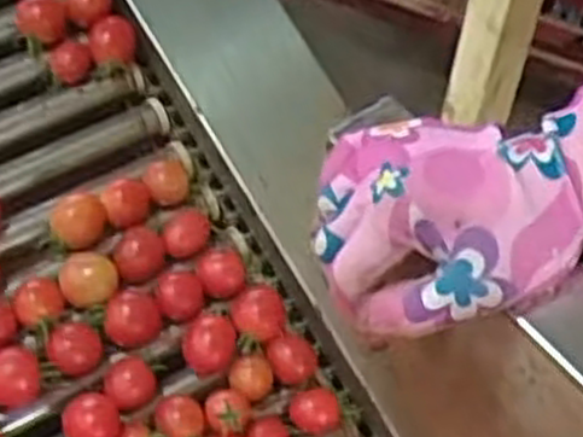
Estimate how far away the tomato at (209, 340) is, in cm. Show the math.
Endpoints: (209, 312), (209, 376)
Actual span: about 3.6 cm
Span in the image = 376 - 312 = 64 px
Focal length: about 950 px
Distance from the camera = focal length * actual span / span in the image = 950 * 3.6 / 64 = 53.4 cm
